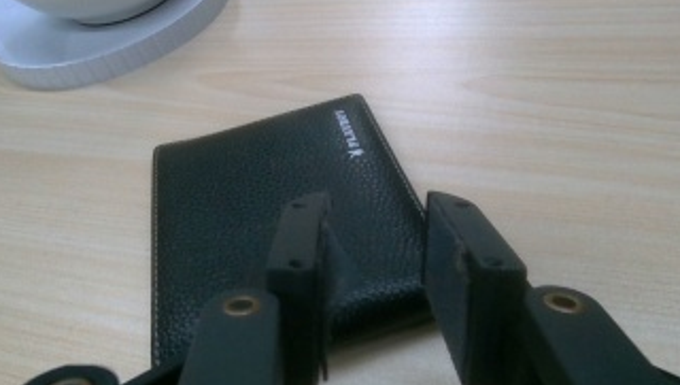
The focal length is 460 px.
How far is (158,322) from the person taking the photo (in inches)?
5.85

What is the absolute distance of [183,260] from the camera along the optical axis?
0.542 ft

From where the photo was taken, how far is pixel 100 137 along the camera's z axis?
234 millimetres

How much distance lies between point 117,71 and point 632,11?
0.273 metres

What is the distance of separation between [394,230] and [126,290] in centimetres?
10.1

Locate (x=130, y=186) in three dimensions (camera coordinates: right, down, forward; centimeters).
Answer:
(-9.4, -0.3, 20.6)

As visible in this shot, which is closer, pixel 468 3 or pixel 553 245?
pixel 553 245

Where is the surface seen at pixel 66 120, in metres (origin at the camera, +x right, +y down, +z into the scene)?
(-0.149, -0.039, 0.250)

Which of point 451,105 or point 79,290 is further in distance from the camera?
point 451,105

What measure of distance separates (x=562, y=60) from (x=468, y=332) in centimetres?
17.3

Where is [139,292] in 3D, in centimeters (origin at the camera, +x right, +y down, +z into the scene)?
(-7.4, 3.7, 16.7)

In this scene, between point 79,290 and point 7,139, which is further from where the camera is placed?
point 7,139

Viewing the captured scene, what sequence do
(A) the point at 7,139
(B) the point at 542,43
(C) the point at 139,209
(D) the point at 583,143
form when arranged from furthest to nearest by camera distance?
(A) the point at 7,139 → (B) the point at 542,43 → (C) the point at 139,209 → (D) the point at 583,143

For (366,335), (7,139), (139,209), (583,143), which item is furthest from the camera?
(7,139)

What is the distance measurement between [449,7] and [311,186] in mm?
143

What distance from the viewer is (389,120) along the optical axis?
202 millimetres

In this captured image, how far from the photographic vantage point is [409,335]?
0.140m

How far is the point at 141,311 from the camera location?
0.531 ft

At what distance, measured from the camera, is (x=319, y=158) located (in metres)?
0.187

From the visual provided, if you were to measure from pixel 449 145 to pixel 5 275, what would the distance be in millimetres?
187

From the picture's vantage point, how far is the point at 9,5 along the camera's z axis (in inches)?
13.17

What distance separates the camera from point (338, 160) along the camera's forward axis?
7.26 inches

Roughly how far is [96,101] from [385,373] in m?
0.220
